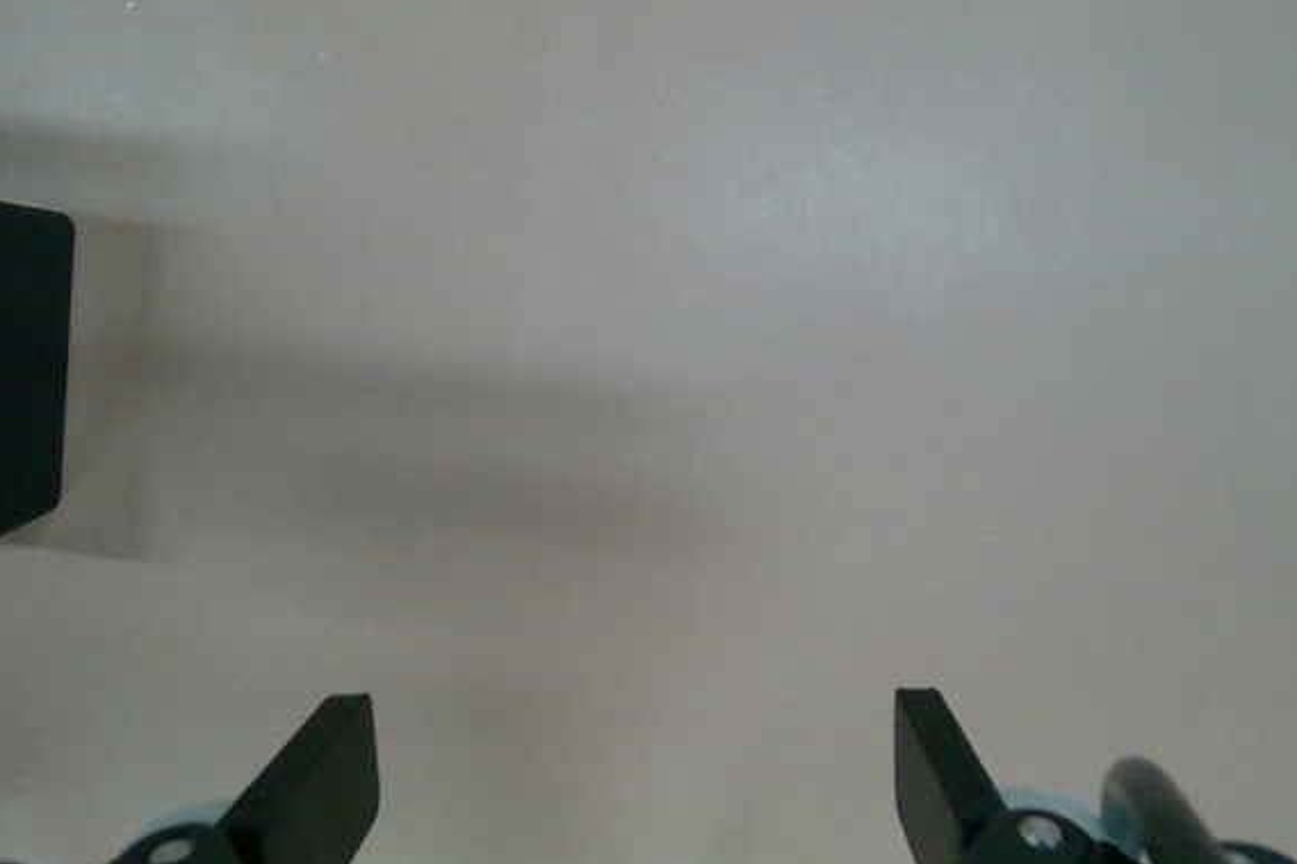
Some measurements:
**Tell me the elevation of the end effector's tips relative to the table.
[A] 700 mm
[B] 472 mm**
[B]

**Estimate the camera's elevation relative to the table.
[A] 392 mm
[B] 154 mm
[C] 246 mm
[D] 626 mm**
[D]

